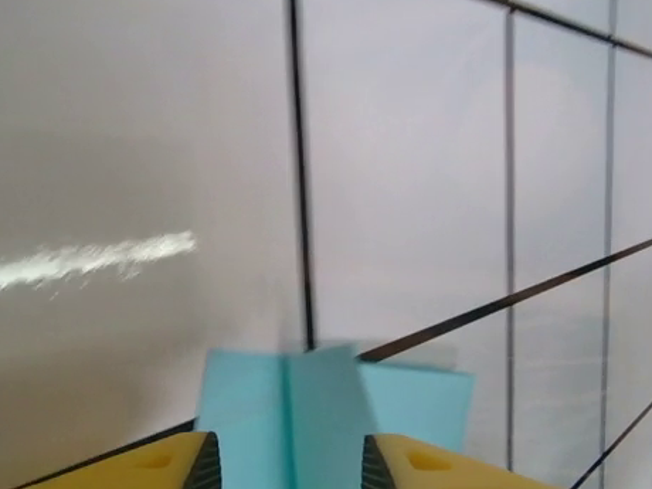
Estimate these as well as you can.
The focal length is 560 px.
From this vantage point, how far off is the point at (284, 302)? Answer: 12.3 cm
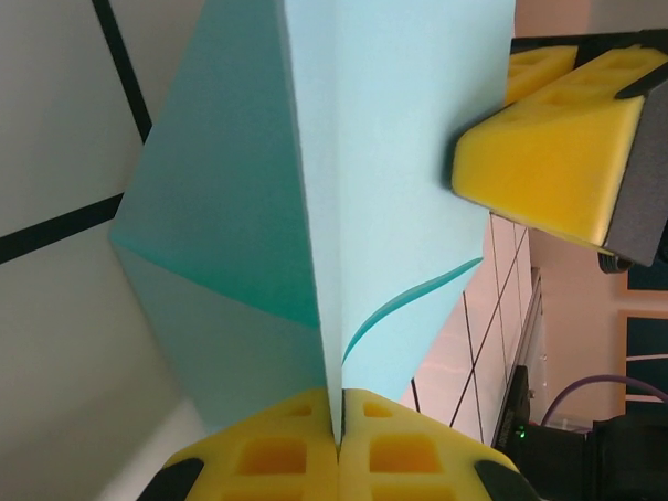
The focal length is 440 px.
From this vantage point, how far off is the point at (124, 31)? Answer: 8.9 cm
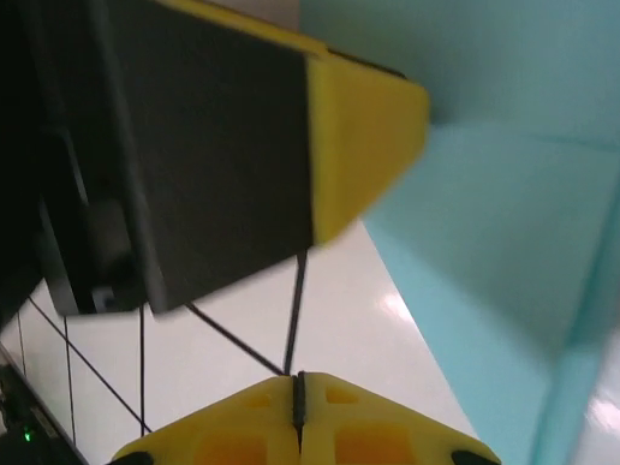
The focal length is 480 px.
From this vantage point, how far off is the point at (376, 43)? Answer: 12.3 cm
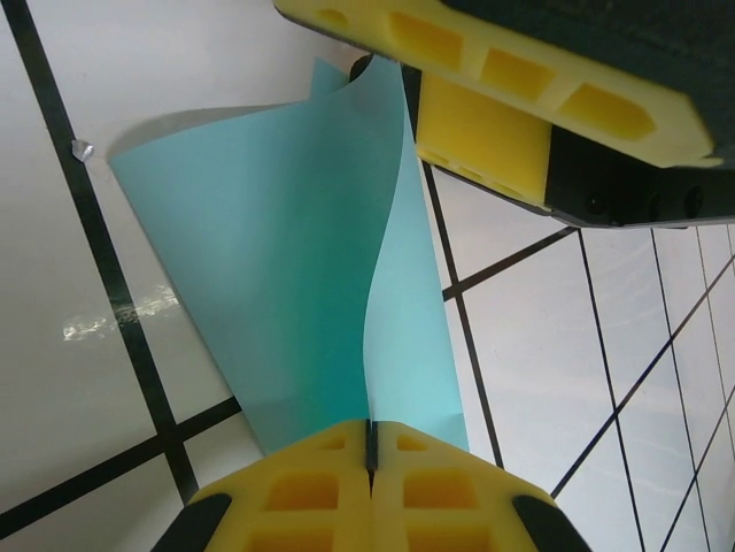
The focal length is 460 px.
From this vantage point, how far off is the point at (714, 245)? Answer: 38.7 cm
